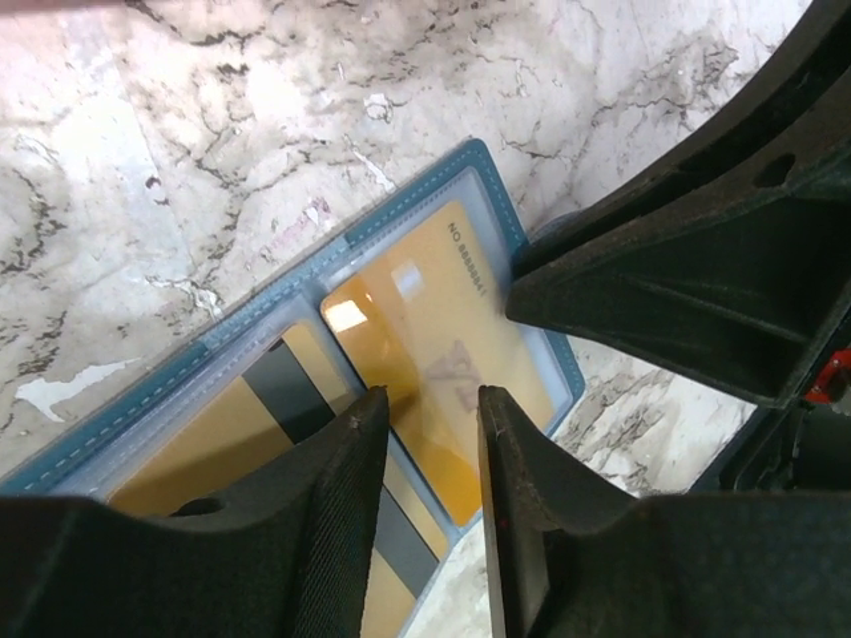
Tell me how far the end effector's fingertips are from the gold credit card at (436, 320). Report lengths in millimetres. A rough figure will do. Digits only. 30
